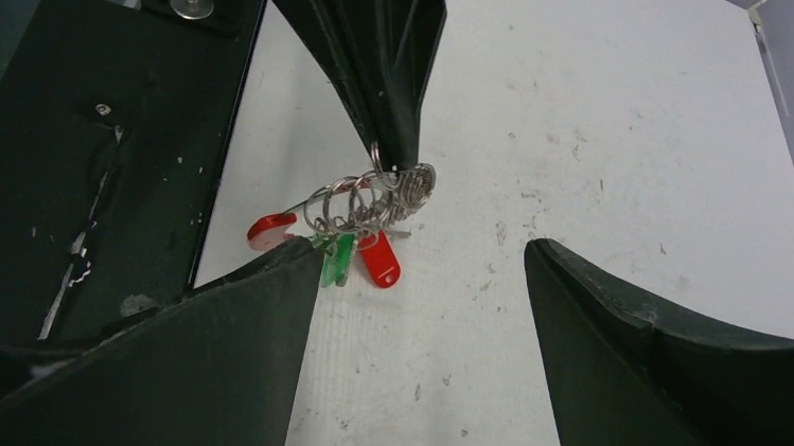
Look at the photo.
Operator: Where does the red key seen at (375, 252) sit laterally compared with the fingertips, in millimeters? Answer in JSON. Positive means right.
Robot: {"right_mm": -36}
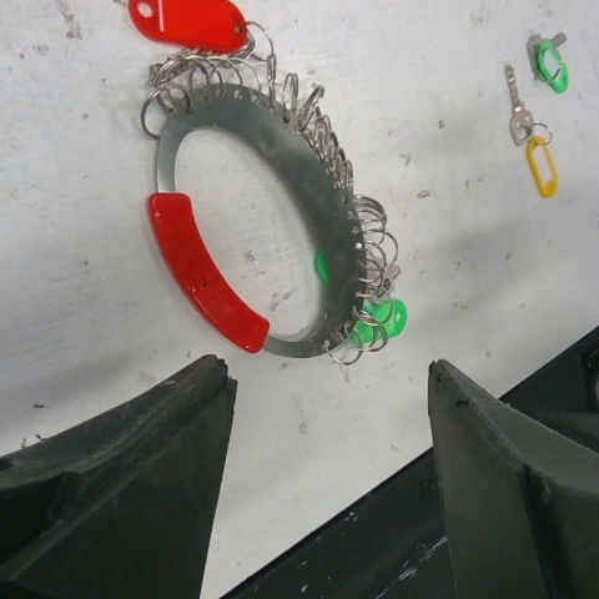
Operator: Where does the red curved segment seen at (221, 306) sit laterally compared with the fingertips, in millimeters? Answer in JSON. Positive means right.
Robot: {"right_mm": -50}
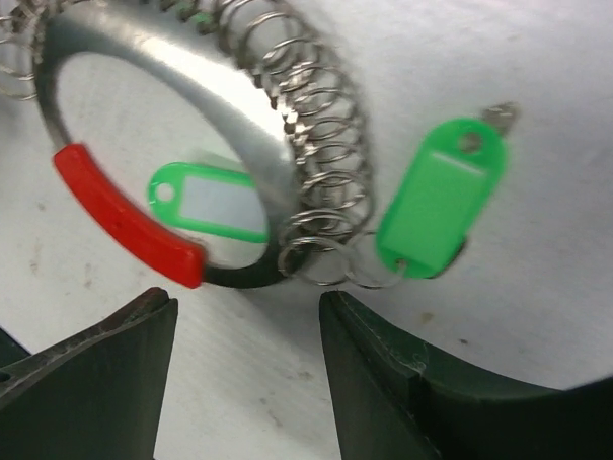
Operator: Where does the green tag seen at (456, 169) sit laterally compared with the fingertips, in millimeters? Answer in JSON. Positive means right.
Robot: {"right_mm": 57}
